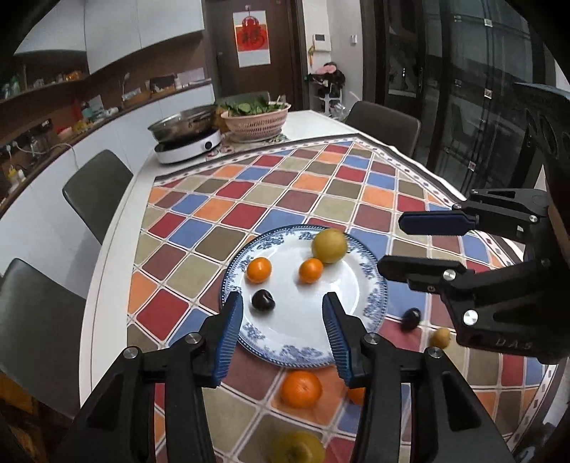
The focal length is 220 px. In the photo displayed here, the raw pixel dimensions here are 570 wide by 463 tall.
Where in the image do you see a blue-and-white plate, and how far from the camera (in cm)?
(374, 296), 25.2 cm

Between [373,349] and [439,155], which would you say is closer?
[373,349]

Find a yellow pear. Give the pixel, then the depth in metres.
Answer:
(330, 246), 0.279 metres

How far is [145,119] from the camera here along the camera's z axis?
1318 millimetres

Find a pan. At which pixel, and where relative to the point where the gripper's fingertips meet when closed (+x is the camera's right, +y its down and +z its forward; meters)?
(185,124), offset (-0.299, -0.397, 0.427)

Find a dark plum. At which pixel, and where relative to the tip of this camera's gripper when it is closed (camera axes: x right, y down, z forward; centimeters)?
(263, 300), offset (-2.2, 3.3, 11.8)

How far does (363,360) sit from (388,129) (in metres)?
0.831

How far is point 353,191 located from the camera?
1.429ft

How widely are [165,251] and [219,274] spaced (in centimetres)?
13.0

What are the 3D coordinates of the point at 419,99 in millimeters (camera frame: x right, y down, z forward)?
(1001, -1038, 1111)

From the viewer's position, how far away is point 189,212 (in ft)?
1.412

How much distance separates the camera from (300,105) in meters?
2.041

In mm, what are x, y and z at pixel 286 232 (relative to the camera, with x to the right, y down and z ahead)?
(6, -16, 344)

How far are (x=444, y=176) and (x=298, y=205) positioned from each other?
141.5cm

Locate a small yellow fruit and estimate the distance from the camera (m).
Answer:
(440, 337), 0.188 m

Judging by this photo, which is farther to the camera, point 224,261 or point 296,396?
point 224,261

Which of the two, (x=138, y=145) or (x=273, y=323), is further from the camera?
(x=138, y=145)

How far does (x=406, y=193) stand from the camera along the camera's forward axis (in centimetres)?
42.6

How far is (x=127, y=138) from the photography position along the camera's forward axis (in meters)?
1.340

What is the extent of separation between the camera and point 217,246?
1.156 ft

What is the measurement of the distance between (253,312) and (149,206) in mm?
403

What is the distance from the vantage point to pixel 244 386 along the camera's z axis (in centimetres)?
19.8
